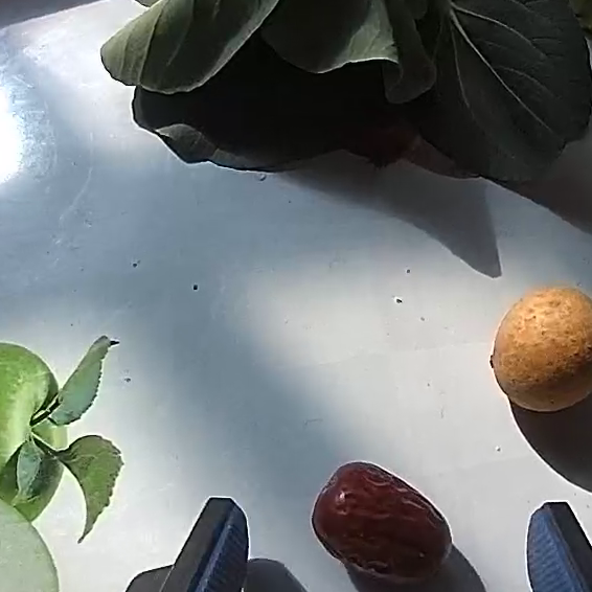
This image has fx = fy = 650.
Does the right half of the photo contain more or less of the rough beige fruit seen at [552, 338] than the left half? More
Which way should the rough beige fruit seen at [552, 338] slide to get farther from the centre of the photo, left or right? Right
